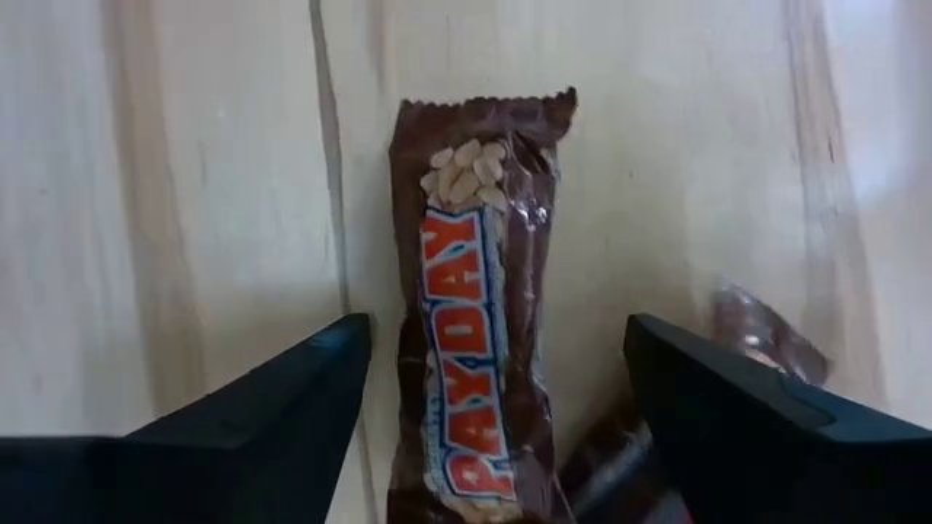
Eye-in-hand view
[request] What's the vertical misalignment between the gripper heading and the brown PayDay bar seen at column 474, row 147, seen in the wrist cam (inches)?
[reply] up by 2
